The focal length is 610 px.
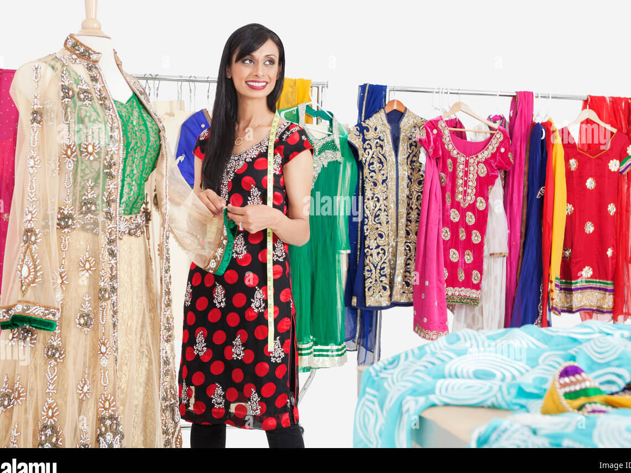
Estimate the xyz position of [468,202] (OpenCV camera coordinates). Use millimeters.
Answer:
(743, -166, 2956)

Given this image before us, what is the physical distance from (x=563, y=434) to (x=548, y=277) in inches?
81.7

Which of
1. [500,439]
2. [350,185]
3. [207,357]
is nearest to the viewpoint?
[500,439]

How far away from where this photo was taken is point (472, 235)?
2.96m

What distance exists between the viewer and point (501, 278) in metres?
3.00

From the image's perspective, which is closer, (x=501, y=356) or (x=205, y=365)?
(x=501, y=356)

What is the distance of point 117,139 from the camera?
4.96 ft

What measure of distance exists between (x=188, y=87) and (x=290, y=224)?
49.9 inches

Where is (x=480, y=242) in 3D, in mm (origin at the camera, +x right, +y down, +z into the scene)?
(800, 28, 2955)

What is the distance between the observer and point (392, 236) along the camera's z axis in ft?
9.59

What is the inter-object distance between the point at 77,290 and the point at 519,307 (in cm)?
217

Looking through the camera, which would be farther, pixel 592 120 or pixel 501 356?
pixel 592 120

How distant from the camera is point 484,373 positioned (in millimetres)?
1362

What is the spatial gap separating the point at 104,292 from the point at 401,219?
171cm

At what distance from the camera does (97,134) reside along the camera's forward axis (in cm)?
148

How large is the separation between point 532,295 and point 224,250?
1722mm

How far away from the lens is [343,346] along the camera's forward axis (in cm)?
280

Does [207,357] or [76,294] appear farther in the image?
[207,357]

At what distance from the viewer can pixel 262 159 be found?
1.98 meters

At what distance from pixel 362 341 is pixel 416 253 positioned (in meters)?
0.50

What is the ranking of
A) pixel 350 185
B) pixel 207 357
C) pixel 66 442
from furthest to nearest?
pixel 350 185
pixel 207 357
pixel 66 442

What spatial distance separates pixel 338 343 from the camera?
9.08ft

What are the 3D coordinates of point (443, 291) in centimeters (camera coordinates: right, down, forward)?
(60, 26, 285)
